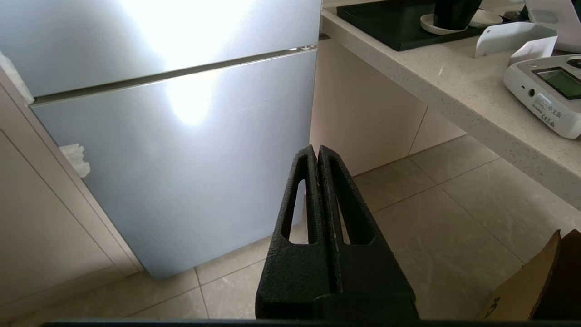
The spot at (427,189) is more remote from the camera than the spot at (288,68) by 718 mm.
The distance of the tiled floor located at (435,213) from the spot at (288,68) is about 1030 mm.
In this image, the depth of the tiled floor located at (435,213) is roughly 1363 mm.
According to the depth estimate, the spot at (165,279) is 1116 mm from the camera.
